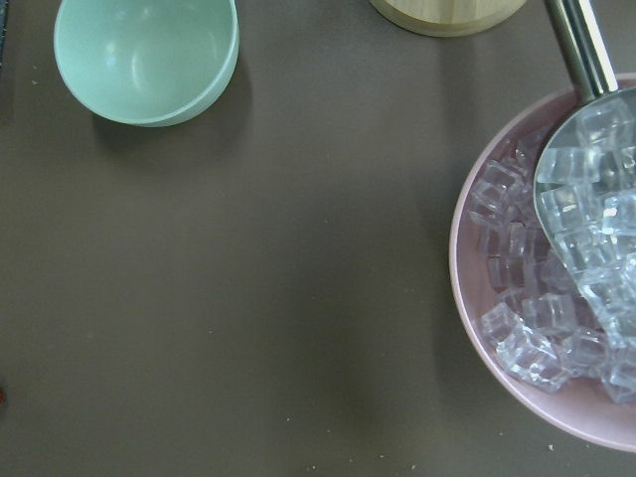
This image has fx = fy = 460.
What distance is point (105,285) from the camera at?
0.371 meters
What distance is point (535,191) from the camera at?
0.257 meters
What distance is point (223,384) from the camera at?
0.357 meters
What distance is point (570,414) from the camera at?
0.259 meters
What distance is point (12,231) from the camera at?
0.383 meters
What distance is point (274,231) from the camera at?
0.361 meters
